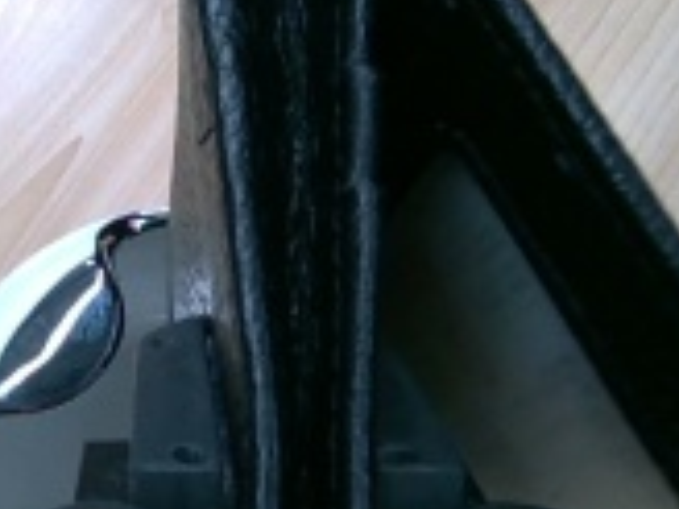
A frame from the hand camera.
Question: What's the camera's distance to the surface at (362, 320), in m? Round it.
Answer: Its depth is about 0.08 metres.

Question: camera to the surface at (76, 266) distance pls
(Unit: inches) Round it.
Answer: Depth: 8 inches.

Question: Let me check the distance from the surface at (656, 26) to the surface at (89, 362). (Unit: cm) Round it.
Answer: The distance is about 28 centimetres.

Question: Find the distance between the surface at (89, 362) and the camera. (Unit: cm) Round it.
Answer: The depth is 19 centimetres.

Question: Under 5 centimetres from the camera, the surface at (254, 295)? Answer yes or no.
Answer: no

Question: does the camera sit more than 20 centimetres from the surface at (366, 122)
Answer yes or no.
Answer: no

